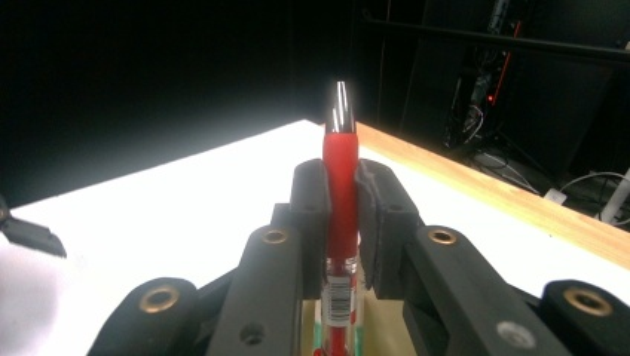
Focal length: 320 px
pixel column 532, row 129 camera range ... 156 cm.
the red pen at column 339, row 178 z-depth ... 10 cm.
d_depth(pixel column 627, row 209, pixel column 217, row 235) ... 95 cm.
pixel column 609, row 284 depth estimate ... 27 cm.
pixel column 167, row 73 range from camera ... 97 cm.
dist the red pen at column 339, row 178 to pixel column 532, row 129 ... 182 cm.
pixel column 598, row 117 range from camera ... 130 cm.
lens-to-pixel column 452, row 25 distance ... 132 cm.
